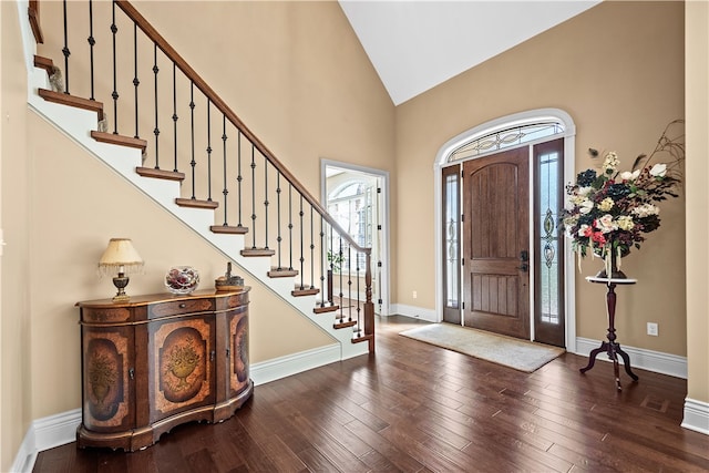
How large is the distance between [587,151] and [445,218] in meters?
1.97

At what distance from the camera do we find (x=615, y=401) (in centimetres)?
257

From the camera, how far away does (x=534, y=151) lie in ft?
13.2

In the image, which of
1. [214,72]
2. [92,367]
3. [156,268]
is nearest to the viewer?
[92,367]

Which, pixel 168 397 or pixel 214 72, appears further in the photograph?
pixel 214 72

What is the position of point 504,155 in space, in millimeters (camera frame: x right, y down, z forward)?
(1956, -1054, 4297)

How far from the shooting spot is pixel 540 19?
12.6ft

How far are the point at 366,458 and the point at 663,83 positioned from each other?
161 inches

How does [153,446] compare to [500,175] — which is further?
[500,175]

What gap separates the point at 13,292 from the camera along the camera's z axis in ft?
5.57

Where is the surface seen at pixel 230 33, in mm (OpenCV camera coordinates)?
(-1449, -2378, 3867)

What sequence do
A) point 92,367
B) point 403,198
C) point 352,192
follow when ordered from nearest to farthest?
point 92,367, point 403,198, point 352,192

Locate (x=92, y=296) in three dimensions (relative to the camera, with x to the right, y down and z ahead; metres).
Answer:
(-1.76, 0.40, 2.22)

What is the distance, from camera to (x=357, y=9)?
4.80 m

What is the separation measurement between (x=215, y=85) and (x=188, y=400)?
326 cm

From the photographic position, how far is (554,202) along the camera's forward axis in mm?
3859

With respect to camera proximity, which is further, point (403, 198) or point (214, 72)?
point (403, 198)

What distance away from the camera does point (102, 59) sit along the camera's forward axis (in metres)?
3.10

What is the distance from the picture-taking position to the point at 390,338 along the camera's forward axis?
14.0 ft

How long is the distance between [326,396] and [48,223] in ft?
7.49

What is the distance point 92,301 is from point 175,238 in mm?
654

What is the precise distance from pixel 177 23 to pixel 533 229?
466 cm

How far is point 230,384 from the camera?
2.46 metres
